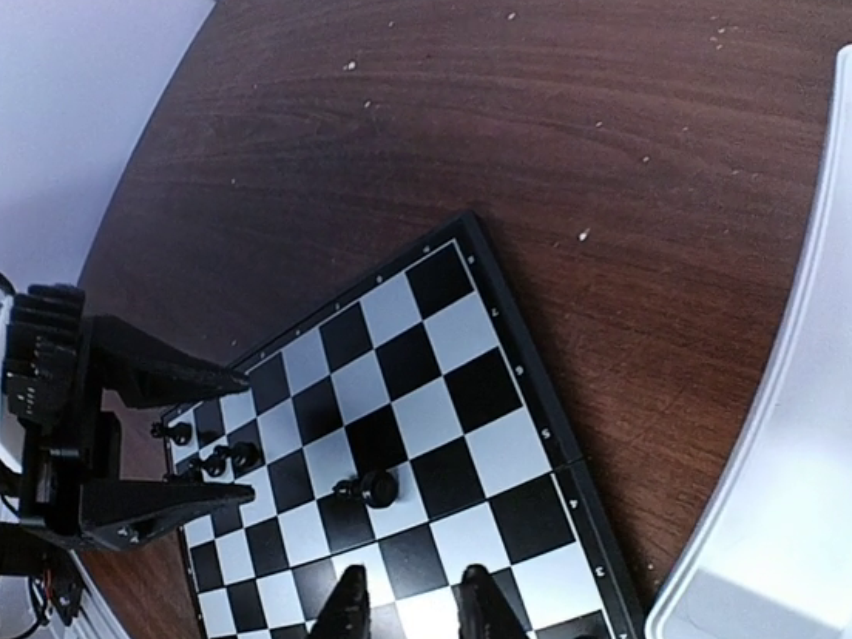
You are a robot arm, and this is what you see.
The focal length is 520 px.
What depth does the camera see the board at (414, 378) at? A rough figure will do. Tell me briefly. I'd say 10 in.
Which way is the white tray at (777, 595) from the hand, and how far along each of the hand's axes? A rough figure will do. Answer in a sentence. The white tray is 6 in right, 3 in down and 1 in forward.
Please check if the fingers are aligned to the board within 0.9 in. no
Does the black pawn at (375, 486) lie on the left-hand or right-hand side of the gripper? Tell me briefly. The black pawn at (375, 486)? left.
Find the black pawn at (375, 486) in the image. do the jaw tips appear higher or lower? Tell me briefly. The jaw tips are lower in the image.
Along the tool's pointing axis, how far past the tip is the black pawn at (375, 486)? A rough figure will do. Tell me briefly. 5 in ahead.
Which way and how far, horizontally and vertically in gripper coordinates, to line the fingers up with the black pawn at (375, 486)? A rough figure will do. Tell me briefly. You'd move 1 in left and 4 in down.
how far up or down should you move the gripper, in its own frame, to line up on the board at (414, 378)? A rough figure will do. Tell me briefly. Move the gripper 2 in down.
